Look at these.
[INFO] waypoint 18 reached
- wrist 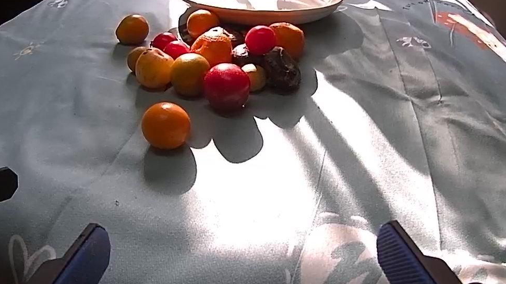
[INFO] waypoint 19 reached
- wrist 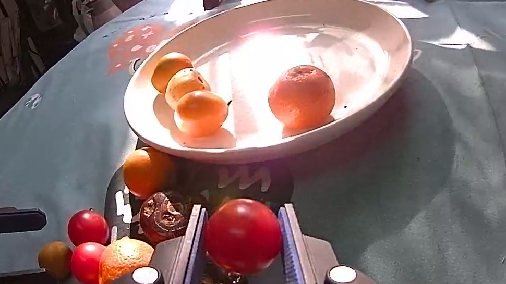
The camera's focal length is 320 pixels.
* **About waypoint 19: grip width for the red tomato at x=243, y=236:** 2.8 cm
